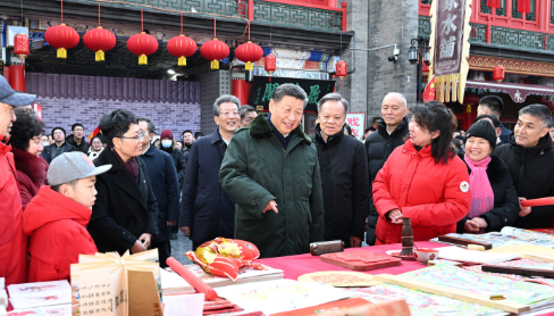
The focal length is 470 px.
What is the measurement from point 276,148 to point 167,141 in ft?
16.1

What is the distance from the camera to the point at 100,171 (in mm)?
2137

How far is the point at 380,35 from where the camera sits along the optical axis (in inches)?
407

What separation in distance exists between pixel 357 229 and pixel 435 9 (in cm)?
652

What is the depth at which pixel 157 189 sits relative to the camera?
13.7ft

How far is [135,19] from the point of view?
8166 millimetres

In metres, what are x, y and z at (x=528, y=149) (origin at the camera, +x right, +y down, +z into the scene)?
(1.68, -0.06, 3.15)

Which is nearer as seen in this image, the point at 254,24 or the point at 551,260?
the point at 551,260

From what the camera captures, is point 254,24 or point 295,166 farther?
point 254,24

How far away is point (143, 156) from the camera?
13.5 ft

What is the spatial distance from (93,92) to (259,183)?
357 inches

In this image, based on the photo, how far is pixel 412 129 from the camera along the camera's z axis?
2.74 m

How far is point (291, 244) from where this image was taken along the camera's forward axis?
262 centimetres

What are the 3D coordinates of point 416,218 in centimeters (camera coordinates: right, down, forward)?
(76, 33, 259)

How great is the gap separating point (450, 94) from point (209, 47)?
436cm

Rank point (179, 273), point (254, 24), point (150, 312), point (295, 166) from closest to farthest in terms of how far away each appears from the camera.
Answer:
point (150, 312)
point (179, 273)
point (295, 166)
point (254, 24)

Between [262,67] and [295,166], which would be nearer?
[295,166]

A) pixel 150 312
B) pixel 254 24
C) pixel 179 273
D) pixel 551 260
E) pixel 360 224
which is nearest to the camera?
pixel 150 312

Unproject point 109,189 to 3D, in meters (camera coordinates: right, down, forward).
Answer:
(-0.96, 0.18, 2.72)

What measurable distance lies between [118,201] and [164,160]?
1.47m

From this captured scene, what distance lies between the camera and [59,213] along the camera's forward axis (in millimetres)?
1891

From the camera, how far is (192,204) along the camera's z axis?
146 inches

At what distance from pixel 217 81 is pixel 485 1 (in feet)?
23.3
